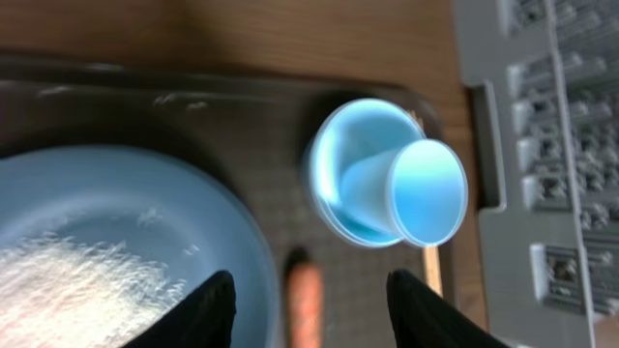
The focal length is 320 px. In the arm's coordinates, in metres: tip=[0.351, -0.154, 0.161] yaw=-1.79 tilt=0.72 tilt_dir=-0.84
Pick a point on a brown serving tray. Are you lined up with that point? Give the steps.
Brown serving tray: pixel (235, 124)
Going straight down, the gripper lands at: (216, 240)
Offset right in the picture ~ 0.014 m
Offset up in the picture ~ 0.092 m
Picture right, in the arm's axes = (cos(yaw), sin(yaw)) = (cos(-1.79), sin(-1.79)) = (-0.217, -0.976)
Picture up, in the arm's axes = (-sin(yaw), cos(yaw)) = (0.976, -0.217)
Move = offset right * picture right + offset up * picture up = 0.014 * (-0.217, -0.976) + 0.092 * (0.976, -0.217) = (0.087, -0.034) m
Target = tip + move = (0.351, -0.154) + (0.087, -0.034) = (0.438, -0.188) m
Length of the move = sqrt(0.087**2 + (-0.034)**2) = 0.093 m
Lined up (within 0.02 m)? 0.093 >= 0.02, so no
